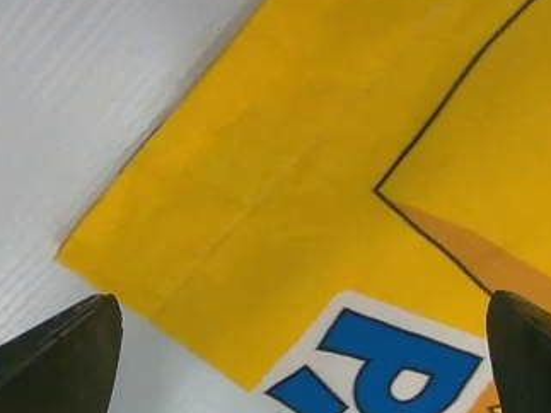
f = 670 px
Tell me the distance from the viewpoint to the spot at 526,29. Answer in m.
It's about 0.209 m away.
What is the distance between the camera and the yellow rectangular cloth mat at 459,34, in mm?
It's about 210 mm away.
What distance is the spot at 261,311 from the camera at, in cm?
Roughly 26.4 cm from the viewpoint.
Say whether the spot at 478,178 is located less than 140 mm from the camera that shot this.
nope
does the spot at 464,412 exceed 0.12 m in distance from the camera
yep
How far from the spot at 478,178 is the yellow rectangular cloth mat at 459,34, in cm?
It's about 5.1 cm.
